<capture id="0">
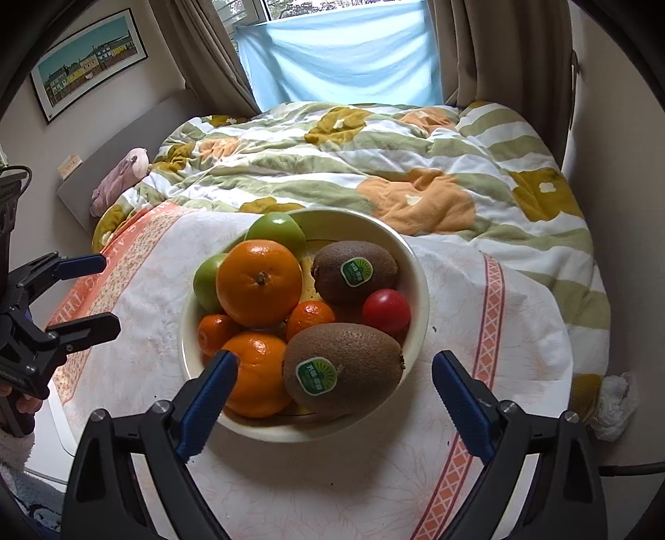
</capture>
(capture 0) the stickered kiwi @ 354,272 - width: 2.4 inches
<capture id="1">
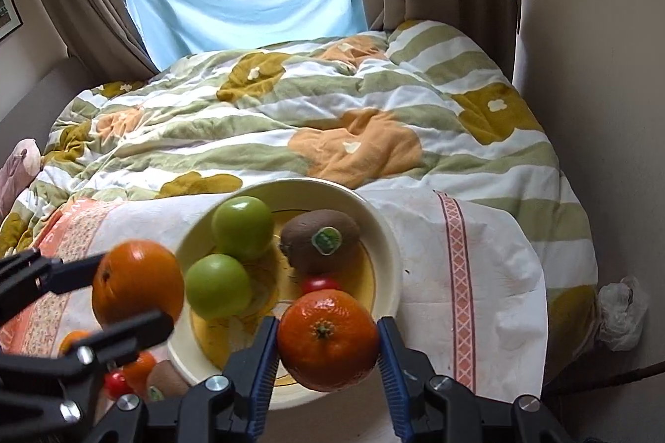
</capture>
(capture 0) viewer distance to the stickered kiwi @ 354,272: 6.7 inches
